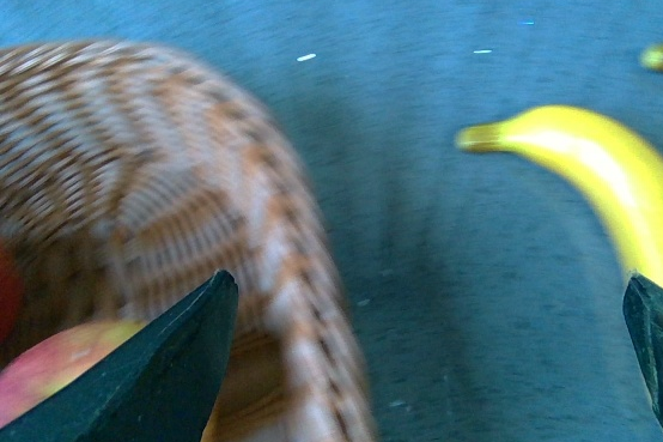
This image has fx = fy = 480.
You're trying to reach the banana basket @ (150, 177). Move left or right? left
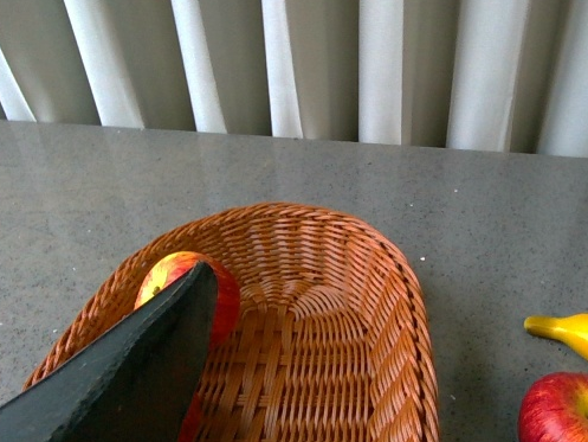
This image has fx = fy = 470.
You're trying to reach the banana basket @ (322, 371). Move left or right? left
